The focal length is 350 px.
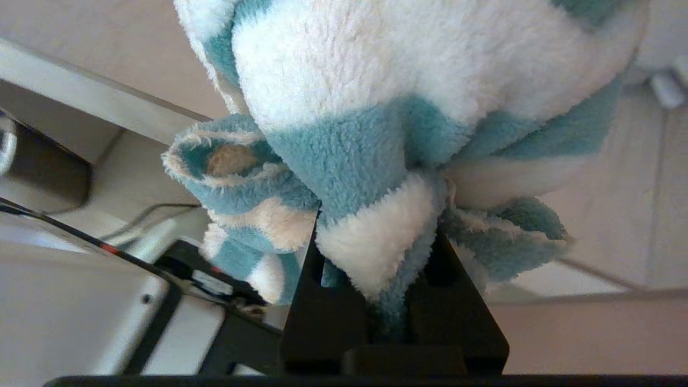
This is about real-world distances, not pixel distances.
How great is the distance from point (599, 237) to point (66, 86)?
62.7cm

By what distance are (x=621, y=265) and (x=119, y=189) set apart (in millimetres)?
1456

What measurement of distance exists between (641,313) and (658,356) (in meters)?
0.045

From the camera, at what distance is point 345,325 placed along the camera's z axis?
72mm

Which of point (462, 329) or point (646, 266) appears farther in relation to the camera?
point (646, 266)

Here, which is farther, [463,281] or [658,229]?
[658,229]

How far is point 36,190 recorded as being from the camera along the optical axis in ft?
3.672

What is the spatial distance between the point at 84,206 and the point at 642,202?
1578 millimetres

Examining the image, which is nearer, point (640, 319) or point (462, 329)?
point (462, 329)

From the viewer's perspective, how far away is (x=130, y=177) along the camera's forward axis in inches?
50.45

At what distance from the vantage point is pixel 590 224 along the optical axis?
375 millimetres

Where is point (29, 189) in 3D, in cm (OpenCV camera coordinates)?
(-101.9, -1.8, 110.7)

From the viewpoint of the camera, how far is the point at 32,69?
1.312ft

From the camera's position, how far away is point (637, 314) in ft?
1.241

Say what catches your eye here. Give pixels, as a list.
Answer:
- cloth (387, 102)

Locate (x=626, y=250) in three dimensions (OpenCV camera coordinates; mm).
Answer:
(304, 60, 371)

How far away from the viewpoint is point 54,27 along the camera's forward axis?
393 millimetres

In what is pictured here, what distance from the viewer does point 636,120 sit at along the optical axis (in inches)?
15.75
